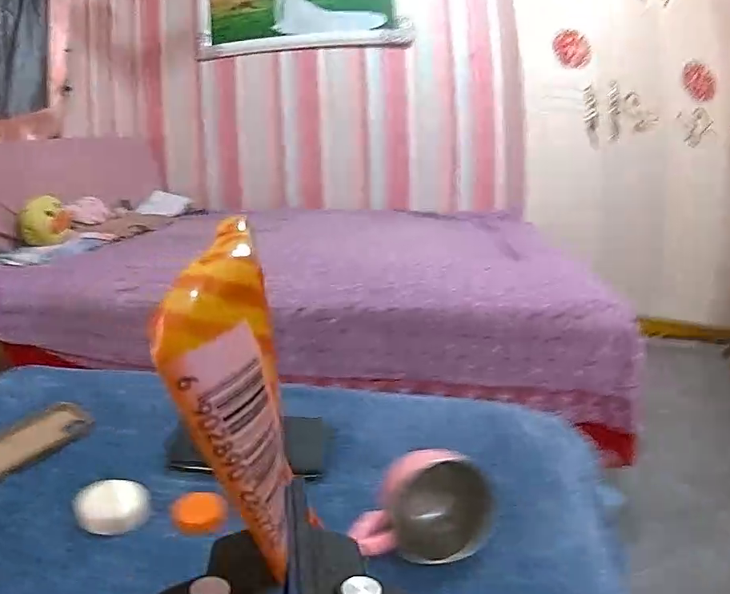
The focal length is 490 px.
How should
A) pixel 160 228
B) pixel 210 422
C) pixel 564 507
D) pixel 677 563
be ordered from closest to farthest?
pixel 210 422, pixel 564 507, pixel 677 563, pixel 160 228

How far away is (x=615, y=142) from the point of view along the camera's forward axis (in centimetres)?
213.6

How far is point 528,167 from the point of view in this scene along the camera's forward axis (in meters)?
2.232

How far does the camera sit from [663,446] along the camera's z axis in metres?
1.333

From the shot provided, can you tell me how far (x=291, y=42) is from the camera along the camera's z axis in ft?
9.008

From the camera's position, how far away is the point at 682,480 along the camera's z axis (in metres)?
1.152

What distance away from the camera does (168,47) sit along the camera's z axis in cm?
279.6

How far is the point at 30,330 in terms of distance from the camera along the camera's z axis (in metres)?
1.174

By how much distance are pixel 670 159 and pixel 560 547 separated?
246.2 centimetres

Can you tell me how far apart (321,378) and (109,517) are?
0.776 metres

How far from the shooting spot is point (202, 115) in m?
2.918

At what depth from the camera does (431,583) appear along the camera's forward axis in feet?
0.960

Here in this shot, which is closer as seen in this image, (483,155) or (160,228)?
(160,228)

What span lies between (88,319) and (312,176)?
2029 mm

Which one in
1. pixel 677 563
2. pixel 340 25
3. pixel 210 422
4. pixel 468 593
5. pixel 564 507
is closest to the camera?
pixel 210 422

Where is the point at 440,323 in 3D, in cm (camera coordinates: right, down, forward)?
(16.1, 5.3, 104.3)

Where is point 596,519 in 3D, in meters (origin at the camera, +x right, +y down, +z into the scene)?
(0.217, 0.187, 0.377)

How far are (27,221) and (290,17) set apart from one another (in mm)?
1971

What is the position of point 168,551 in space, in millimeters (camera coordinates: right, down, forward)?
(-143, 189, 312)

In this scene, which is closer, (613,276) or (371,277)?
(371,277)

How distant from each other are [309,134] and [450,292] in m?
2.126

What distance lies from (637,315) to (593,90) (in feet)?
3.723

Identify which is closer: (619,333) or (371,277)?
(619,333)
